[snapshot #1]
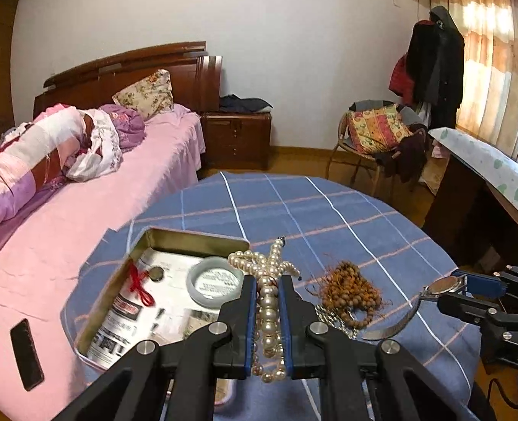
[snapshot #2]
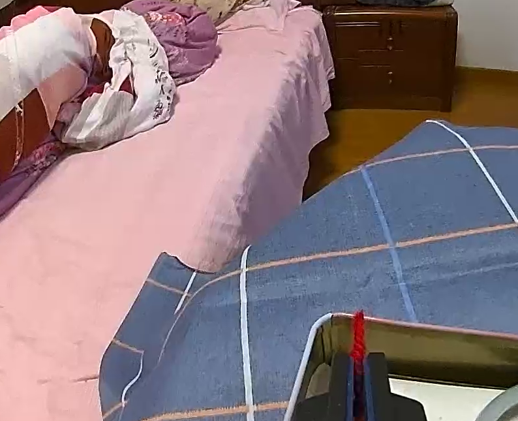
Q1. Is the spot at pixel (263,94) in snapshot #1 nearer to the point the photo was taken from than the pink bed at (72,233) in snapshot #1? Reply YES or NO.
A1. NO

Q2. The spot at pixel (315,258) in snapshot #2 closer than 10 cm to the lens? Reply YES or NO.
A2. NO

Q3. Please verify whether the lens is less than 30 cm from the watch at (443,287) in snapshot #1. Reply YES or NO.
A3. YES

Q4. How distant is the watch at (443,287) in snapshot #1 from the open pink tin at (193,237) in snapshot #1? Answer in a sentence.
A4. The distance from the open pink tin at (193,237) in snapshot #1 to the watch at (443,287) in snapshot #1 is 27.9 cm.

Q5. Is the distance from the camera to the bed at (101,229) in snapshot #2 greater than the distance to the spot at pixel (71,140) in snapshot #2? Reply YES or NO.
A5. NO

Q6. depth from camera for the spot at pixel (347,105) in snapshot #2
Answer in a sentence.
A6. The spot at pixel (347,105) in snapshot #2 lies at roughly 163.4 cm from the camera.

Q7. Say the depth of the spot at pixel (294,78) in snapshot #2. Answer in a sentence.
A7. The distance between the camera and the spot at pixel (294,78) in snapshot #2 comes out to 100.0 cm.

